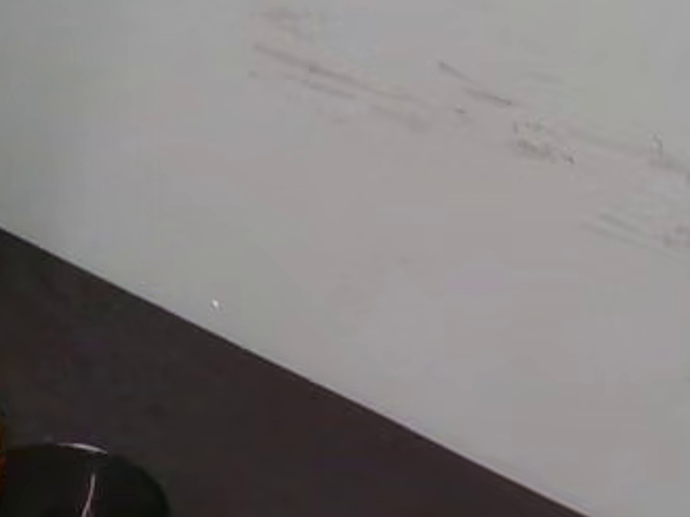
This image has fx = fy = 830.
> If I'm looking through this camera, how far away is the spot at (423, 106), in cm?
41.3 centimetres, roughly.
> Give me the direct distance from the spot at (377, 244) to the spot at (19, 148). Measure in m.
Best guess: 0.232 metres.
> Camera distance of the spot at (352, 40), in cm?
The camera is 42.1 centimetres from the spot at (352, 40).
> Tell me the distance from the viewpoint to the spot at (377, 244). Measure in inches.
I'd estimate 17.4 inches.
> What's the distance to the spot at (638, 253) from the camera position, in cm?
About 38.3 centimetres.
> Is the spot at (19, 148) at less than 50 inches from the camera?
yes
